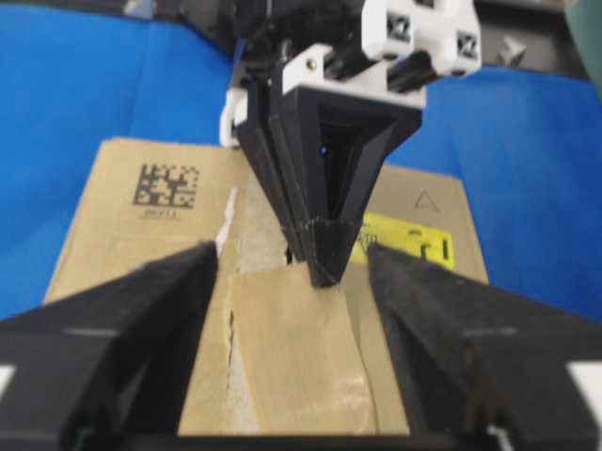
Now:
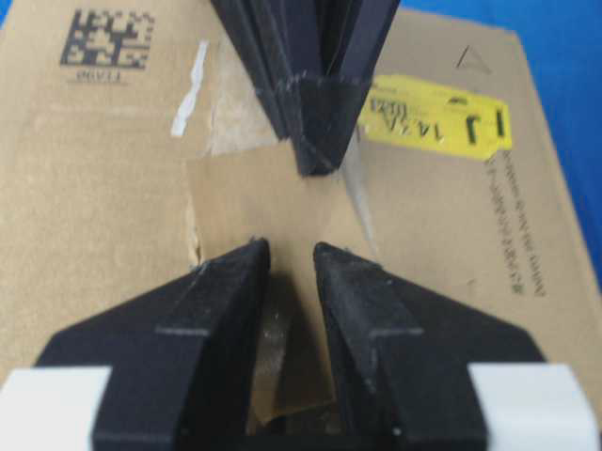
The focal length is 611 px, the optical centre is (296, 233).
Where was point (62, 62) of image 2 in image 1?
[134, 202]
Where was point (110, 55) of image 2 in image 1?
[168, 198]
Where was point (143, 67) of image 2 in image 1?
[191, 206]
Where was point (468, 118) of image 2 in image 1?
[422, 246]
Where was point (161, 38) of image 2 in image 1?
[203, 186]
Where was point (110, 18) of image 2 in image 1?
[167, 170]
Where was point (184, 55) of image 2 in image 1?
[220, 198]
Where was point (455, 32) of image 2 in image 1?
[415, 180]
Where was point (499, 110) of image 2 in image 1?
[444, 239]
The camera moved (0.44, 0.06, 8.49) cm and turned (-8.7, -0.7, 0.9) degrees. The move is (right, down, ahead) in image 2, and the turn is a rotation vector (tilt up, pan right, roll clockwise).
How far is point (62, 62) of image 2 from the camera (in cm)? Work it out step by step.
In image 1: (134, 202)
Lens distortion: small
Corrected for the turn = (134, 202) rotated by (8.7, 0.7, -0.9) degrees = (138, 110)
Shift in x = 138 - 62 = 76 px
Pixels from centre = 138 - 296 = -158 px
Depth = (focal length * move right - pixels from centre * move ahead) / shift = (611 * 0.44 - (-158) * 8.49) / 76 = (268.84 - (-1341.42)) / 76 = 1610.26 / 76 = 21.2 cm
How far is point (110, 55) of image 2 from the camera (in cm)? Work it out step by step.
In image 1: (168, 198)
Lens distortion: small
Corrected for the turn = (168, 198) rotated by (8.7, 0.7, -0.9) degrees = (172, 106)
Shift in x = 172 - 110 = 62 px
Pixels from centre = 172 - 296 = -124 px
Depth = (focal length * move right - pixels from centre * move ahead) / shift = (611 * 0.44 - (-124) * 8.49) / 62 = (268.84 - (-1052.76)) / 62 = 1321.6 / 62 = 21.3 cm
